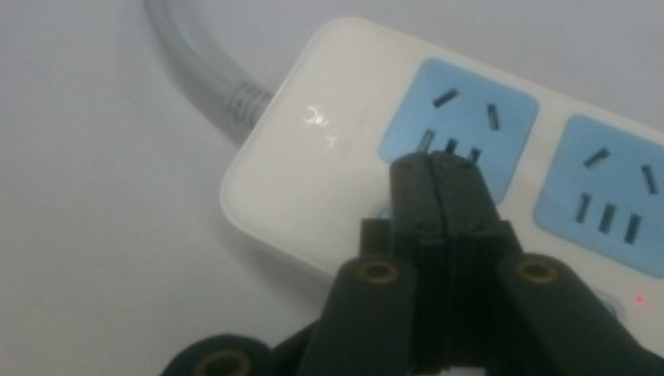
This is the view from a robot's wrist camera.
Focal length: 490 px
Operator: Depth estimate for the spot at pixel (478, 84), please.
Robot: 12.9 centimeters, roughly.
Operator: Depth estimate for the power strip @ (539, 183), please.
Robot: 11.8 centimeters, roughly.
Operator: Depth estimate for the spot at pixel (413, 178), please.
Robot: 9.1 centimeters, roughly.
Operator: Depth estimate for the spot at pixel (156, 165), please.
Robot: 16.6 centimeters, roughly.
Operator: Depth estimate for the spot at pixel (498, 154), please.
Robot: 12.2 centimeters, roughly.
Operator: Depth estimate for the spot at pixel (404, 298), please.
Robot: 6.6 centimeters, roughly.
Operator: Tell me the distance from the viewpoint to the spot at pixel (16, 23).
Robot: About 19.2 centimeters.
